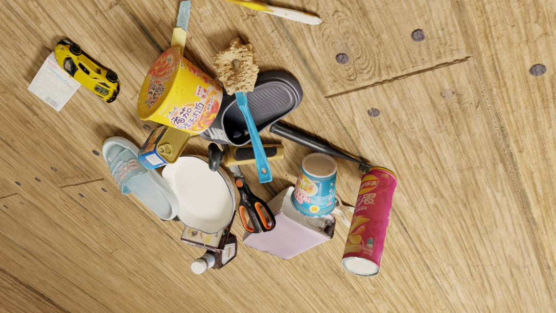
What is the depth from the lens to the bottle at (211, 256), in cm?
127.6
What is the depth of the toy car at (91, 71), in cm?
97.2
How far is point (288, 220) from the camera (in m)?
1.070
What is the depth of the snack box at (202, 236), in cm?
122.9
